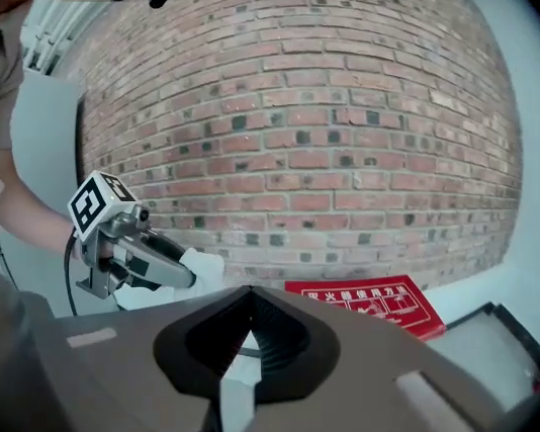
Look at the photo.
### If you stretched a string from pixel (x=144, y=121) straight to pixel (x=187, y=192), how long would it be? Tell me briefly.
Estimated: 33.9 centimetres.

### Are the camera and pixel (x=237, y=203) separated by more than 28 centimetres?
Yes.

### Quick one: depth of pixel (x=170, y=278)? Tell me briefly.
14.6 centimetres from the camera.

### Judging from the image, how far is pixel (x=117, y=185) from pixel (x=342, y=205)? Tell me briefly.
I get 50.1 centimetres.

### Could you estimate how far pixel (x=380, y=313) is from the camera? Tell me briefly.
Roughly 25.9 centimetres from the viewpoint.

